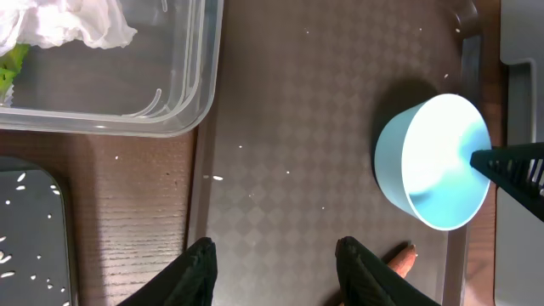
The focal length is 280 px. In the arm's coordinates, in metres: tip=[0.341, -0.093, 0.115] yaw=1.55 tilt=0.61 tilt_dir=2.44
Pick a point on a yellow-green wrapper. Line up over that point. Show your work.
Yellow-green wrapper: at (8, 72)
Spot straight below the gripper: (206, 198)
Offset right in the image: about -0.107 m
Offset up in the image: about 0.074 m
Image right, in the arm's axes = (cos(yaw), sin(yaw)) = (cos(1.55), sin(1.55)) = (0.021, 1.000)
Image up, in the arm's axes = (-sin(yaw), cos(yaw)) = (-1.000, 0.021)
Move = offset right * image right + offset up * image up = -0.107 * (0.021, 1.000) + 0.074 * (-1.000, 0.021) = (-0.076, -0.105) m
New position = tip + move = (0.341, -0.093) + (-0.076, -0.105) = (0.265, -0.198) m
Length of the move = sqrt((-0.076)^2 + (-0.105)^2) = 0.130 m
Lined up to begin with (within 0.02 m)? 0.130 >= 0.02, so no
